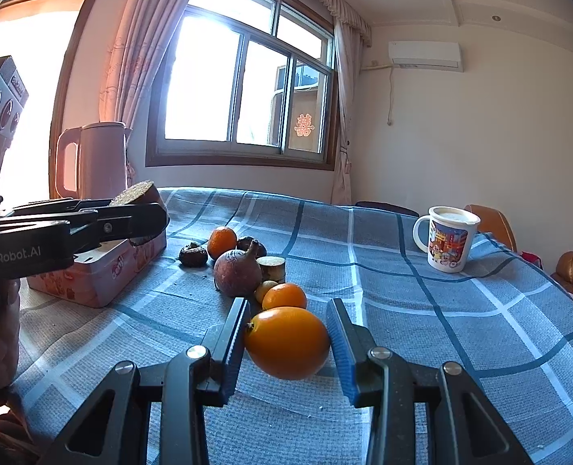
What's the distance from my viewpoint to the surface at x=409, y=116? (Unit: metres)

2.111 m

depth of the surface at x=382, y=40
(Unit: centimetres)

202.9 cm

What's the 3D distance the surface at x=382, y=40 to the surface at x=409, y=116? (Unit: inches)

39.5 in

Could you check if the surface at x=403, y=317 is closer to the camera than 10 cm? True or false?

False

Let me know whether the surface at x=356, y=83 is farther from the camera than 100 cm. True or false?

True

